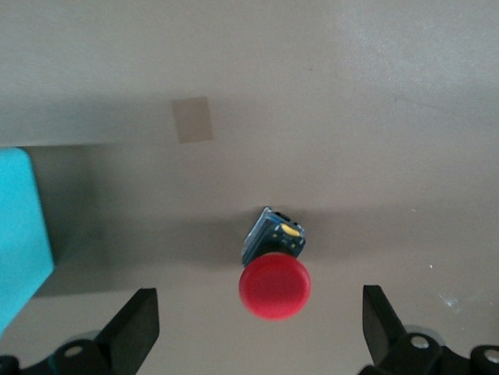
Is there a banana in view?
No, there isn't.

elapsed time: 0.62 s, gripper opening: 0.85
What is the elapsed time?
The elapsed time is 0.62 s.

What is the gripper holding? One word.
Nothing

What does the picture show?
A robot gripper's two black fingers are over a pale surface with a round red object, a small dark blue item that looks like a toy car, and part of a bright cyan object at the left edge.

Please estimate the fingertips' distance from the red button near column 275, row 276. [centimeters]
1.8

